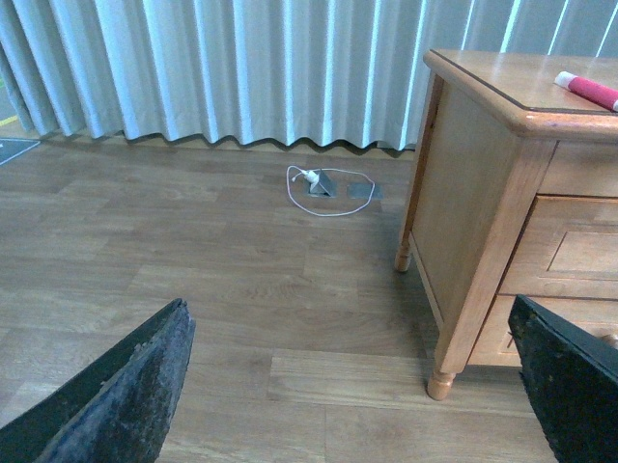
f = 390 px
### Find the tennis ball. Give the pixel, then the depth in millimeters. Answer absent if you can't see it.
absent

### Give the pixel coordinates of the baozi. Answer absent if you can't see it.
absent

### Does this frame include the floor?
yep

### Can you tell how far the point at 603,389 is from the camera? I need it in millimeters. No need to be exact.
70mm

